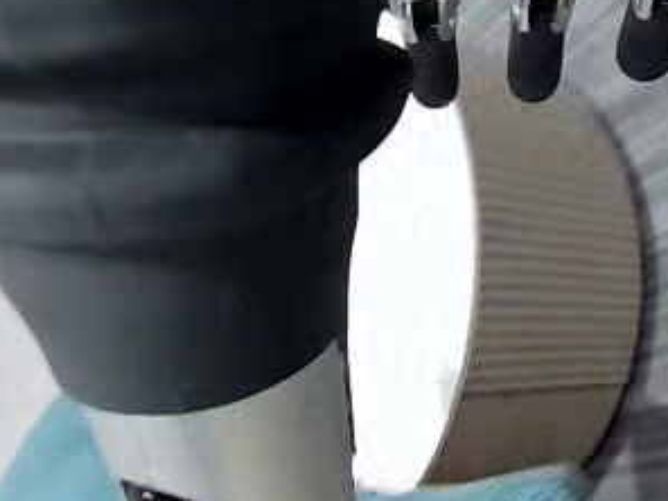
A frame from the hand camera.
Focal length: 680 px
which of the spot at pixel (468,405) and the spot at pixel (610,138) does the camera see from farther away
The spot at pixel (610,138).
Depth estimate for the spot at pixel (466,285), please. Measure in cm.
61.0 cm.
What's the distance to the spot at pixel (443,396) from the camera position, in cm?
59.3 cm.
